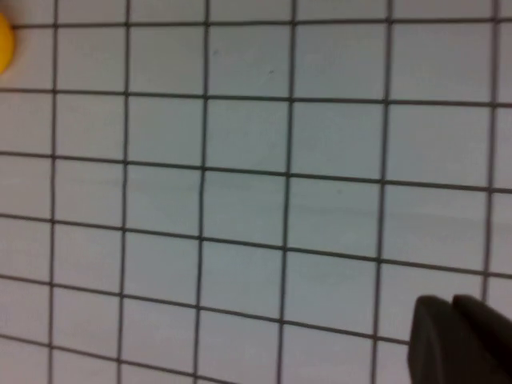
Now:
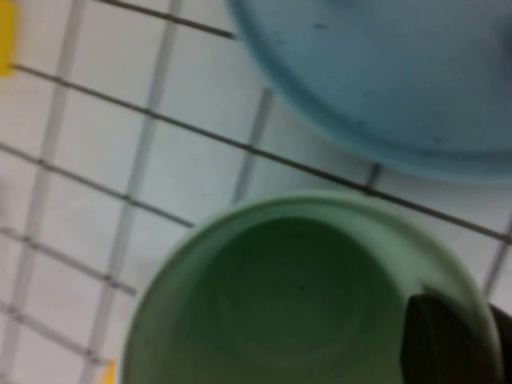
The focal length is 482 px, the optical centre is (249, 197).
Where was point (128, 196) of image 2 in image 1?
out of view
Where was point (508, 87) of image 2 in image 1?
out of view
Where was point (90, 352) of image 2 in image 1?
out of view
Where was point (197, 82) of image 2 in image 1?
out of view
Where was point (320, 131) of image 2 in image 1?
out of view
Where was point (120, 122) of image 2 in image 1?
out of view
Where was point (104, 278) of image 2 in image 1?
out of view
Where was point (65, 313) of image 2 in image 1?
out of view
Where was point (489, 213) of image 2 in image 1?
out of view
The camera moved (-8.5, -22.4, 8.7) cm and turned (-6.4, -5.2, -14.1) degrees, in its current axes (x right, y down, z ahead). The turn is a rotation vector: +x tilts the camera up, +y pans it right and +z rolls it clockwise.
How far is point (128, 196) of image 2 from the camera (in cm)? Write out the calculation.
In image 1: out of view, so can't triangulate
Depth by eye ≈ 20.5 cm
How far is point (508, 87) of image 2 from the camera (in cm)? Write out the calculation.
In image 1: out of view, so can't triangulate
Depth by eye ≈ 15.6 cm
